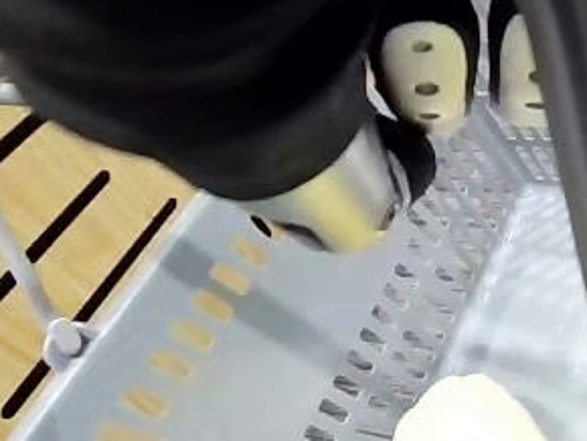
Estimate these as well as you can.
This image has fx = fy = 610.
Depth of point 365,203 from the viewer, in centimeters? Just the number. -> 10.1
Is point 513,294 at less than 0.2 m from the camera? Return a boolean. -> false
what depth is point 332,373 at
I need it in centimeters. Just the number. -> 32.9
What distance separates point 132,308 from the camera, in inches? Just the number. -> 10.7
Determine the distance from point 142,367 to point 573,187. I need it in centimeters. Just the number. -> 23.7
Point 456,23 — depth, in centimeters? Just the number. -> 7.7
